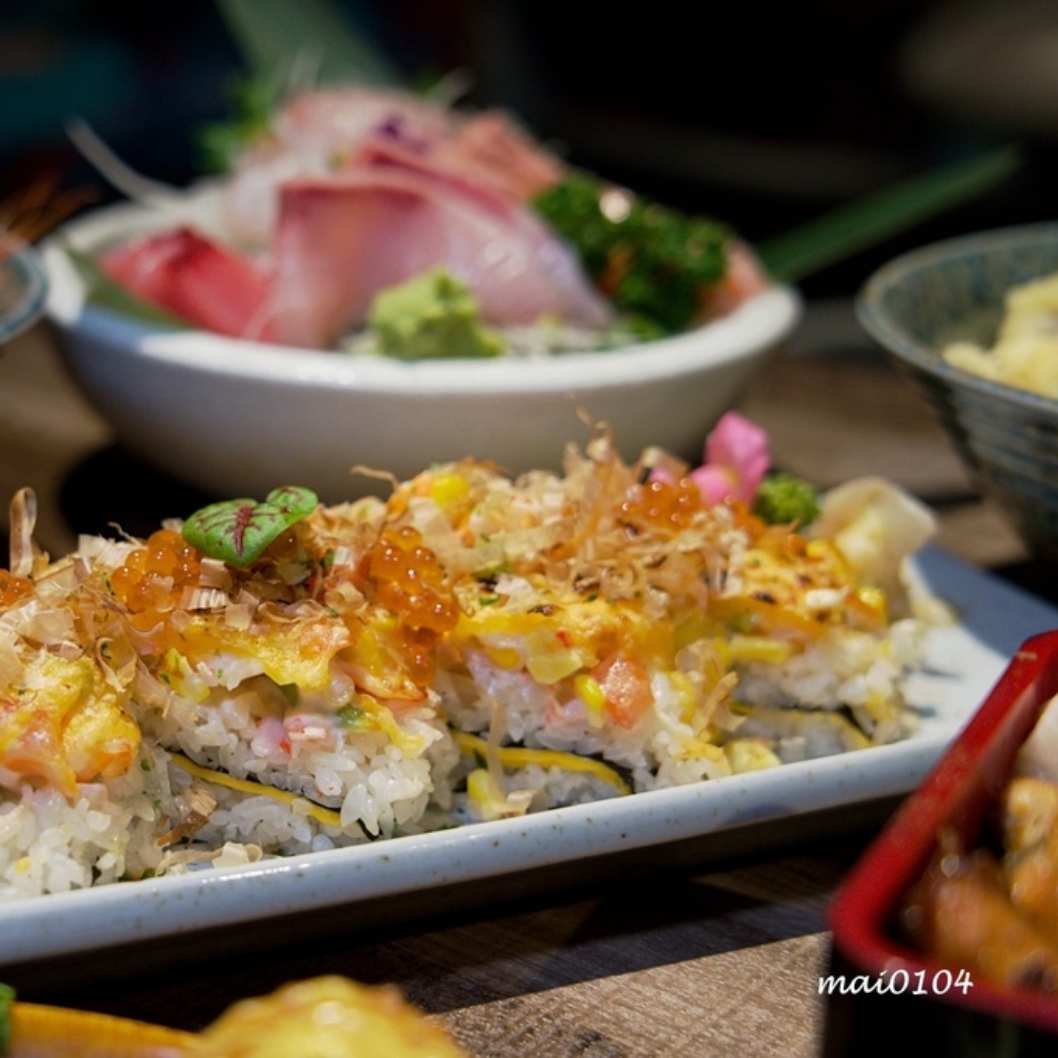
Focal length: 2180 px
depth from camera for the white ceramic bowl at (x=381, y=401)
0.438 m.
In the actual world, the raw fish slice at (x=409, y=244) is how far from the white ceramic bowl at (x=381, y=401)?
0.074 m.
